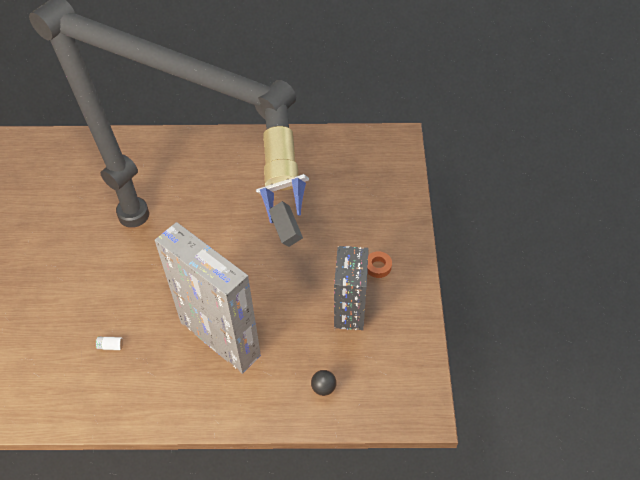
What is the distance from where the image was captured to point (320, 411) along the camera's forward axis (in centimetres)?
148.9

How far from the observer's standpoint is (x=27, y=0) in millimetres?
3740

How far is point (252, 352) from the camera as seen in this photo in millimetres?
1520

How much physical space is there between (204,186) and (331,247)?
1.194 feet

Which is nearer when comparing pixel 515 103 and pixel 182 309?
pixel 182 309

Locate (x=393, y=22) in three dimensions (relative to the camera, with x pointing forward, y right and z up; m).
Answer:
(3.602, 0.353, 1.046)

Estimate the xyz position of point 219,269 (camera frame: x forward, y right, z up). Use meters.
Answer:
(1.330, -0.179, -0.052)

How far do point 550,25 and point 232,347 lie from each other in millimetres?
2752

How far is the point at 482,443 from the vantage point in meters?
2.35

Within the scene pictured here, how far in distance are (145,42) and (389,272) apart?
71.4 centimetres

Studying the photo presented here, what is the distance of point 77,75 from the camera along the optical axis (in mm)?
1440

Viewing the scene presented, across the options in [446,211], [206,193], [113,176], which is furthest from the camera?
[446,211]

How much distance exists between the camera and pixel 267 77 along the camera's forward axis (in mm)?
3377

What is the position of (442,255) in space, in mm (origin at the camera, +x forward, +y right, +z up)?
(2779, 455, -58)

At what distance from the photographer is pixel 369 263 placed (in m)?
1.68

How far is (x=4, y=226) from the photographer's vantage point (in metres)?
1.78

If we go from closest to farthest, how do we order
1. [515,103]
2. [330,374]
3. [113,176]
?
[330,374] < [113,176] < [515,103]

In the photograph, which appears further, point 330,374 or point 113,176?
point 113,176

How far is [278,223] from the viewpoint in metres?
1.35

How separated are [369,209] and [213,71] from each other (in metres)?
0.56

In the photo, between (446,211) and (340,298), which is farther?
(446,211)

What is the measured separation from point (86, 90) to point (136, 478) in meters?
1.32

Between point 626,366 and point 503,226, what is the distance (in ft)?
2.22
